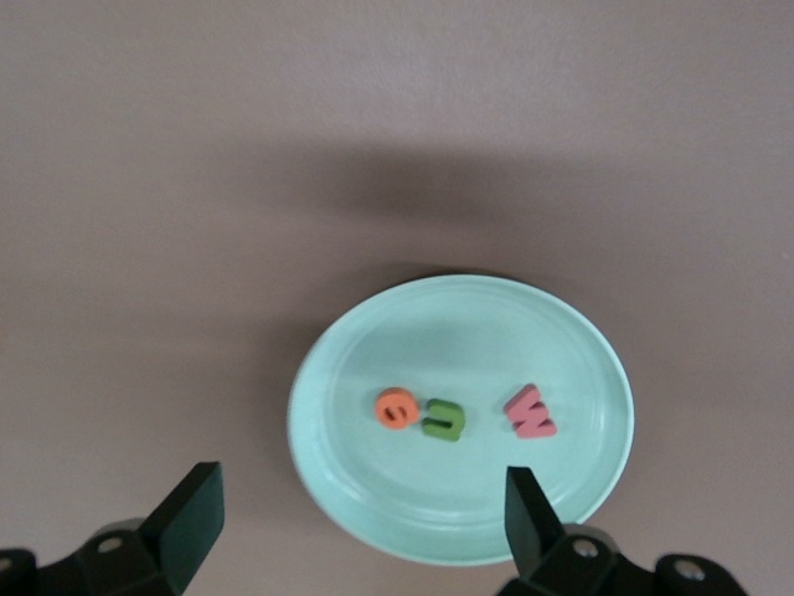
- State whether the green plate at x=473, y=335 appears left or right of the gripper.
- right
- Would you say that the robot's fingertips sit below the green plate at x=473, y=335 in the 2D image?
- yes
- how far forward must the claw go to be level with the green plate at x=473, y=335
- 117 mm
